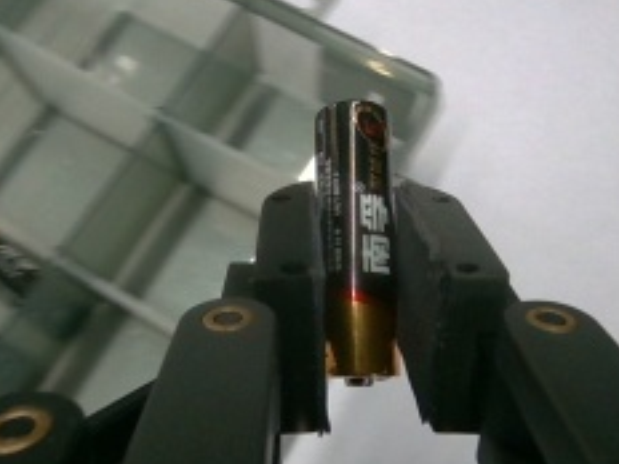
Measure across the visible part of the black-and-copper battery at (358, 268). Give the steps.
True size ~ 5.1 cm
Endpoints: (350, 102), (365, 381)
Size in pixels = sqrt((365 - 350)**2 + (381 - 102)**2) = 279 px
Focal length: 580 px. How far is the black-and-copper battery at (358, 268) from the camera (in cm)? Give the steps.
Depth = focal length * true size / size in pixels = 580 * 5.1 / 279 = 10.6 cm
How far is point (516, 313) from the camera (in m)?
0.078
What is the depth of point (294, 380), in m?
0.084
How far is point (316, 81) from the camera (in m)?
0.196
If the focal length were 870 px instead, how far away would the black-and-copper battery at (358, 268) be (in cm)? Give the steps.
Depth = focal length * true size / size in pixels = 870 * 5.1 / 279 = 15.9 cm
